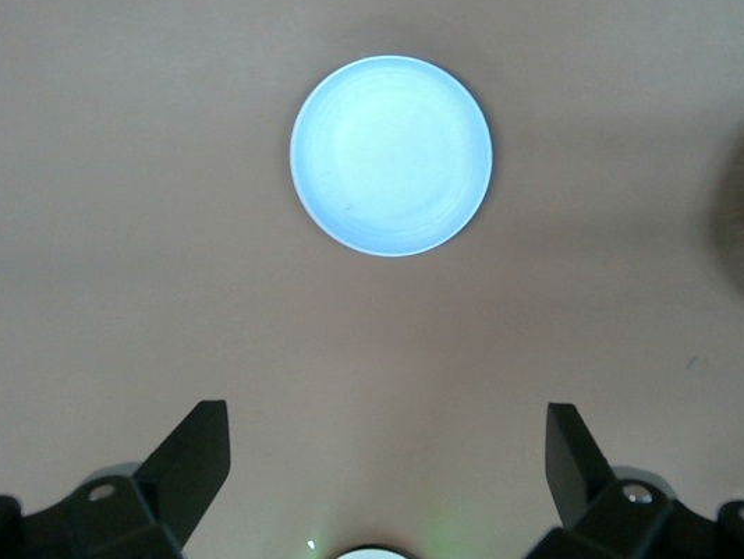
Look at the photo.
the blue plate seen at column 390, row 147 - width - 20 centimeters
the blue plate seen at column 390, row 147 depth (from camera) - 55 centimeters
